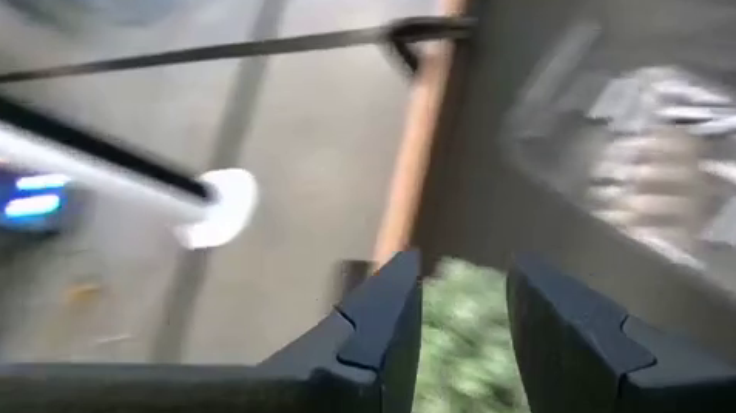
closest to cam between the surface at column 465, row 350 and the surface at column 93, row 219?
Answer: surface at column 465, row 350
Judging from the image, how far is the surface at column 283, row 22 from the surface at column 93, row 219 (m)? Number only.
Answer: 1.19
From this vantage point, how far off is the surface at column 233, row 83 (m)? Number only.
Answer: 2.10
camera distance: the surface at column 283, row 22 less than the surface at column 482, row 91?
Answer: no
distance from the surface at column 233, row 83 to the surface at column 199, row 53 (m)? Number only.
Answer: 0.38
I want to know how far the surface at column 465, row 350 is from the surface at column 77, row 248. In m, please. Number only.
Answer: 2.37
what is distance of the surface at column 77, row 248 to the camera
In m, please. Number only.
Answer: 2.28
Find the depth of the surface at column 199, row 53. In m, please. Number only.
Answer: 2.34
